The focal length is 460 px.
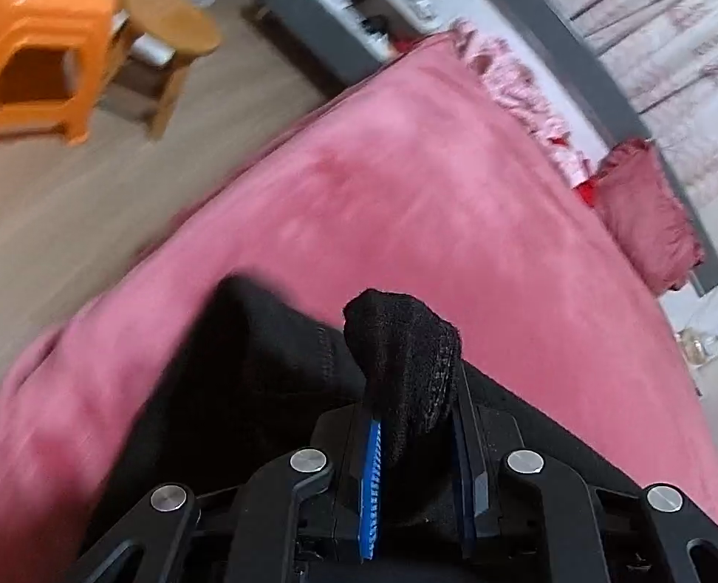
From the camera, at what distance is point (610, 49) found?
4.617 ft

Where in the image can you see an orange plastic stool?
(25, 43)

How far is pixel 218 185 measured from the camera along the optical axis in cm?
91.8

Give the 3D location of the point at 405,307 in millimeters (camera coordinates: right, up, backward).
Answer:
(11, -4, -109)

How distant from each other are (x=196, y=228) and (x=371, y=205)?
0.163m

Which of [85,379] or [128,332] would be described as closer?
[85,379]

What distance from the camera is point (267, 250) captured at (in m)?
0.260

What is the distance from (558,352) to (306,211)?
0.319m

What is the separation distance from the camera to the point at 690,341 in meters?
1.863

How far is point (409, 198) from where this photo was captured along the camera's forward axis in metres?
0.416

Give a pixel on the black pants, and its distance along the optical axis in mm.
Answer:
[410, 360], 101 mm

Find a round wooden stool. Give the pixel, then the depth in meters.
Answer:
[168,21], 0.698 meters

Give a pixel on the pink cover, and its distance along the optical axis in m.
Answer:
[416, 184], 0.444 m

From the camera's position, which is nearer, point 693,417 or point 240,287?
point 240,287

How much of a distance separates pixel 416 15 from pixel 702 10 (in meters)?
1.202

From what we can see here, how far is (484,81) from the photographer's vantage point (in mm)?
1249

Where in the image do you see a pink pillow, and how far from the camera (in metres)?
(644, 213), 1.571 metres

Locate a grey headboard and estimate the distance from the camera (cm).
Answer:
(572, 50), 143.3 cm

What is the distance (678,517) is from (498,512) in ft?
0.101

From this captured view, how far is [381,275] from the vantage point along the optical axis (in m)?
0.319

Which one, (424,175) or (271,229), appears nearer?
(271,229)

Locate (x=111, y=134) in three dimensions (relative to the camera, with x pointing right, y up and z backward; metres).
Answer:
(-0.493, 0.291, -0.756)

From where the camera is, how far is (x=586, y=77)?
4.837 feet
